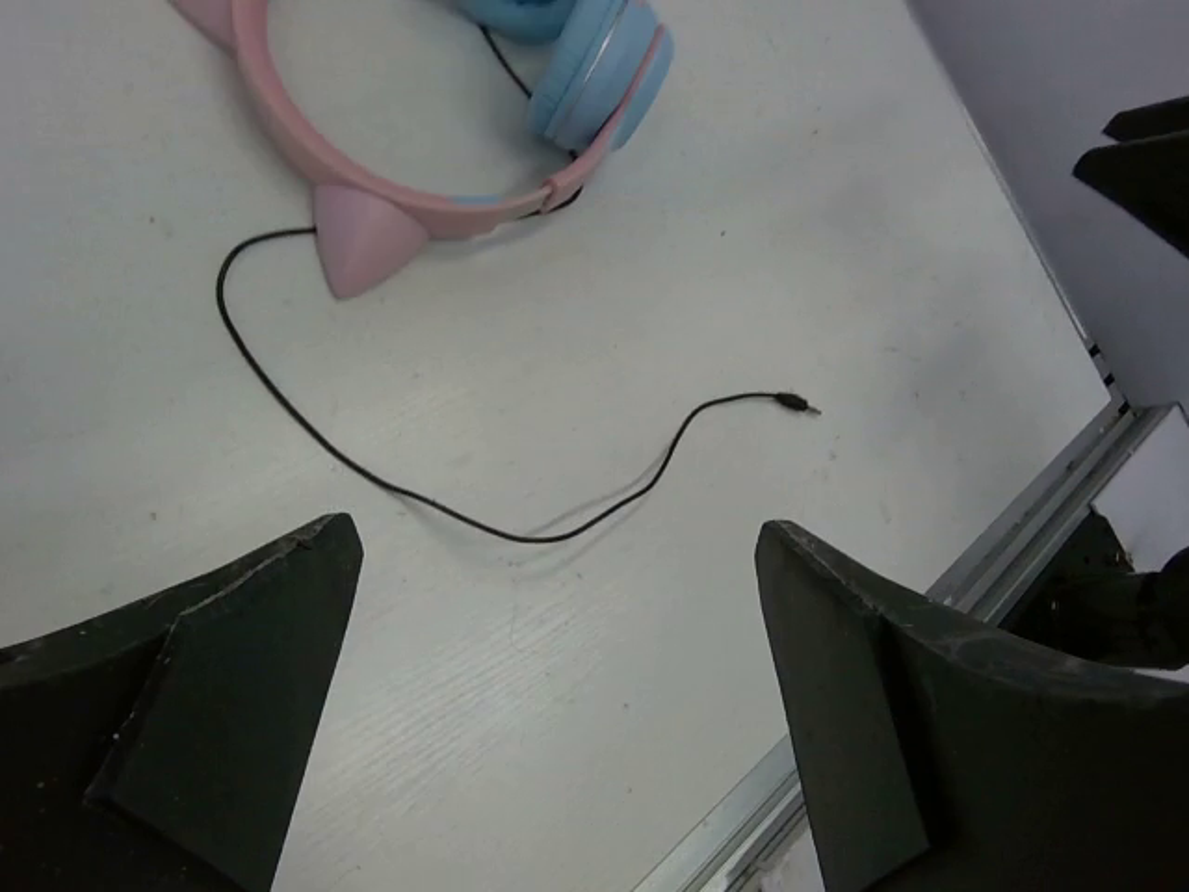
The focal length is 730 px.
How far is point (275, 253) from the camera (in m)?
0.31
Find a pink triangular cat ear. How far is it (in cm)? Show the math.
Pixel: (368, 236)
Opposite edges: (318, 242), (426, 242)
Apparent size = 426 − 318 = 108 px
True size ≈ 4.9 cm
Distance = focal length × true size ÷ apparent size = 730 × 4.9 ÷ 108 = 33.1 cm
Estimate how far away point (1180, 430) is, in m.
0.65
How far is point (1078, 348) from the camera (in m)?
0.61
